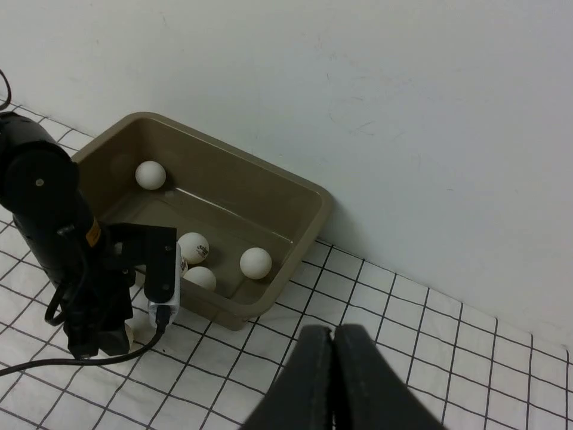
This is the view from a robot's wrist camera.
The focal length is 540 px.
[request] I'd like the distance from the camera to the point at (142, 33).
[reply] Close to 678 millimeters.
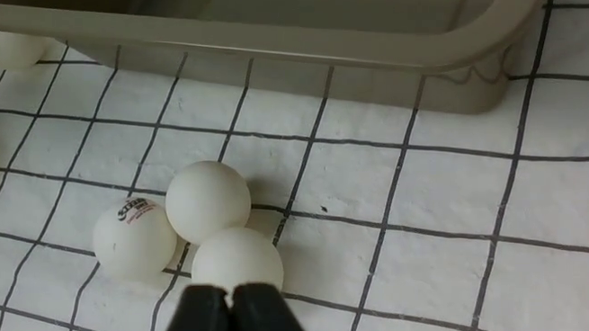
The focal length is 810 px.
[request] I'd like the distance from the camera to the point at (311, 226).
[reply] Close to 380 millimeters.
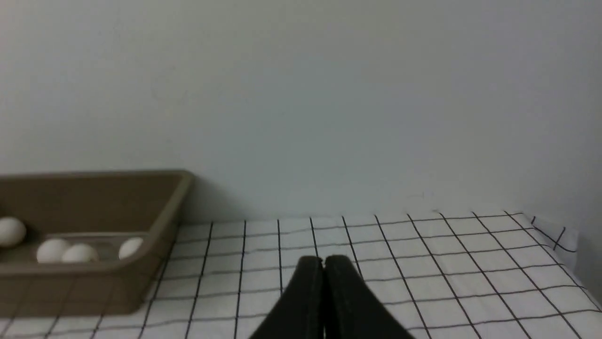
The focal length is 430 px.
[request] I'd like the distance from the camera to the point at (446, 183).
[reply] Close to 622 millimeters.
